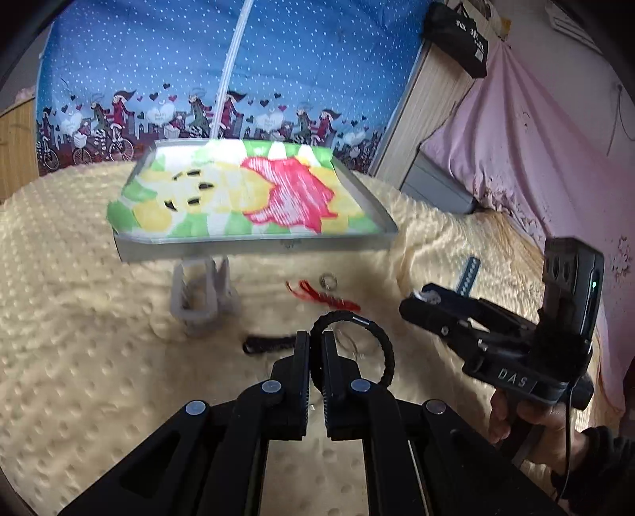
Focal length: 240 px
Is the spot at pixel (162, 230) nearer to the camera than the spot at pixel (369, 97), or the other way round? The spot at pixel (162, 230)
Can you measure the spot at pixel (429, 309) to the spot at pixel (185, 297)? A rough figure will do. Approximately 18 cm
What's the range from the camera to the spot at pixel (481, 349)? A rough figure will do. Approximately 11 cm
